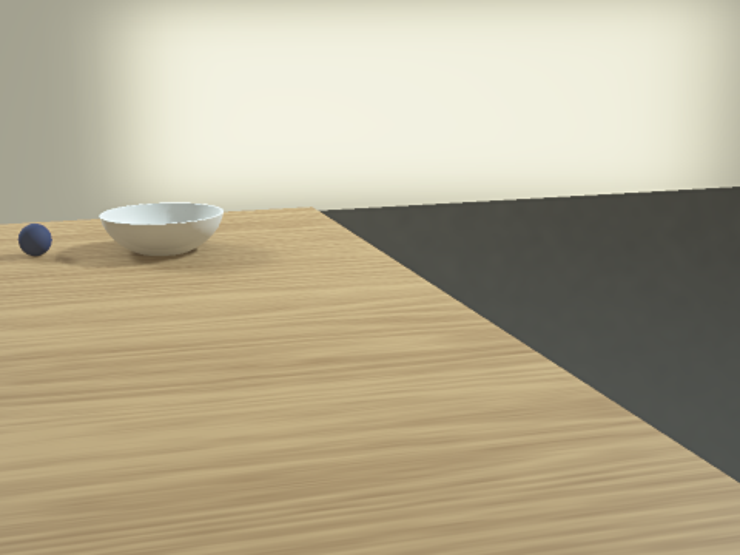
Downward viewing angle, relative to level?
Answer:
14°
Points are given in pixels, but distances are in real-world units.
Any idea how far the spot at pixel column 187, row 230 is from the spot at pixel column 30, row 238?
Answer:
19 cm
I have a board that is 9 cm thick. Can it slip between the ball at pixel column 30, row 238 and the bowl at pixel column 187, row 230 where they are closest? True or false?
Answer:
False
